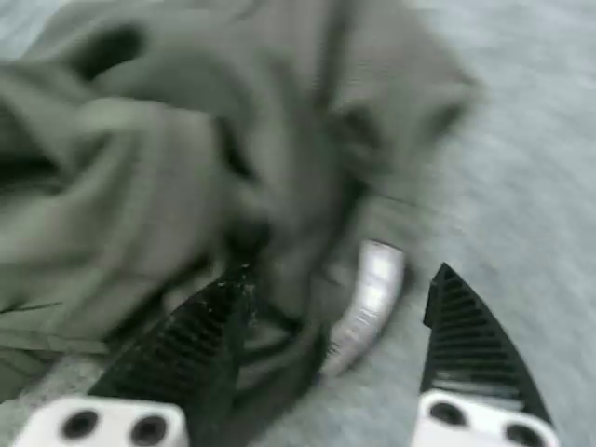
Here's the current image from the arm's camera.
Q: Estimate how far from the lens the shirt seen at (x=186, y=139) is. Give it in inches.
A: 5.3 in.
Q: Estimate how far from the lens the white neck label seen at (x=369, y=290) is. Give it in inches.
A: 6.3 in.
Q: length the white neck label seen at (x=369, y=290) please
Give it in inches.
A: 2.1 in.
